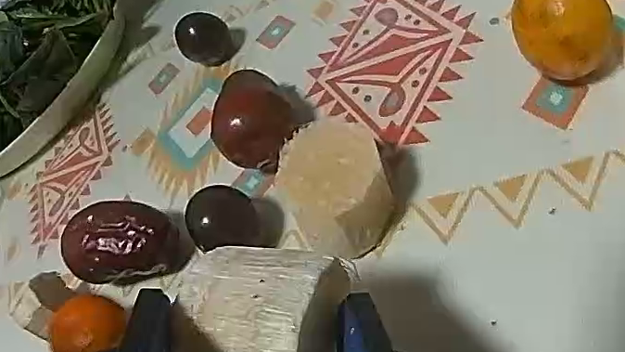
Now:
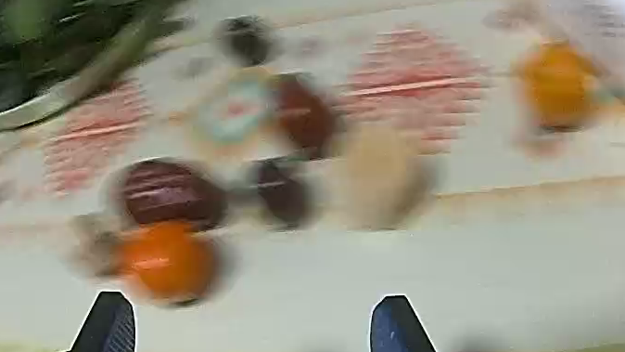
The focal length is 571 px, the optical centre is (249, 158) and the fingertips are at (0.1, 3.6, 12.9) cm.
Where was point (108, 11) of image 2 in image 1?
[66, 36]
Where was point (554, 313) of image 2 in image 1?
out of view
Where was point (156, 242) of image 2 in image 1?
[79, 316]
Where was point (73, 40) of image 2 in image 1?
[34, 76]
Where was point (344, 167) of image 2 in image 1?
[299, 183]
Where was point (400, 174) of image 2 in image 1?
[373, 181]
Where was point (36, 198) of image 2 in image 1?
[21, 251]
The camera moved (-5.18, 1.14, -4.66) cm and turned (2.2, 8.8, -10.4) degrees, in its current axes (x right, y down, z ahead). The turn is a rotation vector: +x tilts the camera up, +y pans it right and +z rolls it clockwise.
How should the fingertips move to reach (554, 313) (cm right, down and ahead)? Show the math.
In image 1: out of view, so can't triangulate
Depth ≈ 16.7 cm
Right of the camera ≈ 10.3 cm
Down from the camera ≈ 5.2 cm
Offset = (right, down, depth) - fingertips = (10.3, 5.2, 16.7) - (0.1, 3.6, 12.9) = (10.2, 1.6, 3.8) cm
Between the fingers? no
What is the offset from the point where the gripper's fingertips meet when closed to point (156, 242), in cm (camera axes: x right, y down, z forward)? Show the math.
In image 1: (79, 316)
Lens distortion: large, but it has little effect on this depth
With the camera's turn undone = (79, 316) rotated by (-2.2, -8.8, 10.4) degrees = (-55, 307)
Shift in x = -55 - 156 = -211 px
Pixels from centre = -55 - 249 = -304 px
Depth = (focal length * move right - pixels from centre * move ahead) / shift = (571 * (-5.18) - (-304) * (-4.66)) / (-211) = (-2957.78 - 1416.64) / (-211) = -4374.42 / (-211) = 20.7 cm
Right of the camera = (x - centre x) * depth / focal length = (156 - 249) * 20.7 / 571 = -3.4 cm
Down from the camera = (y - centre y) * depth / focal length = (242 - 158) * 20.7 / 571 = 3.0 cm
Offset = (right, down, depth) - fingertips = (-3.4, 3.0, 20.7) - (0.1, 3.6, 12.9) = (-3.5, -0.6, 7.8) cm
Between the fingers? no
